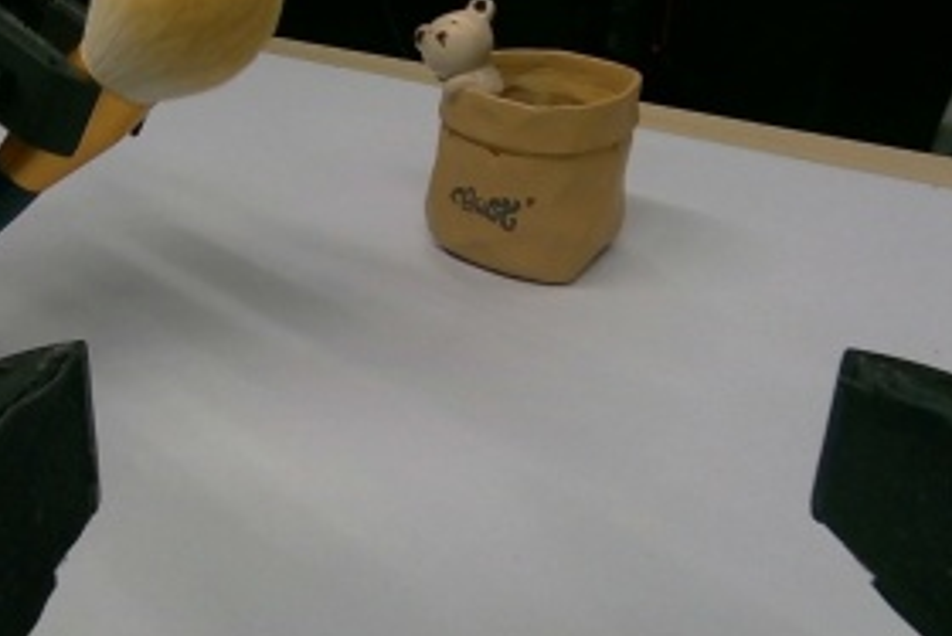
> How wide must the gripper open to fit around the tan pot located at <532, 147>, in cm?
~7.3 centimeters
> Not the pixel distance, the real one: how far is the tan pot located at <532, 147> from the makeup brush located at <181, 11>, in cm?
~14.5 centimeters
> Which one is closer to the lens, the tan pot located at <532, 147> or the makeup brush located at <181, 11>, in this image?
the makeup brush
